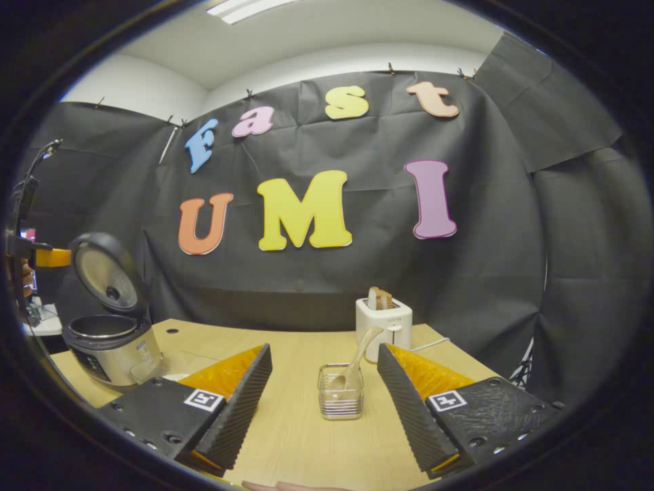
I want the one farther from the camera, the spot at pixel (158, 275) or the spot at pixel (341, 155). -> The spot at pixel (158, 275).
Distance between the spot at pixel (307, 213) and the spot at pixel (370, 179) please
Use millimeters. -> ~268 millimeters.
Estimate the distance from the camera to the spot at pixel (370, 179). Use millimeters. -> ~760 millimeters.
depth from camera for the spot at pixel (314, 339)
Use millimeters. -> ~703 millimeters.
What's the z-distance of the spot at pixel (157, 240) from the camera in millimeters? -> ~932 millimeters.
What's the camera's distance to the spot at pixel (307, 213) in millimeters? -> ~806 millimeters.
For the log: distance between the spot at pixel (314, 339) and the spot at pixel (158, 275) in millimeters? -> ~913 millimeters.
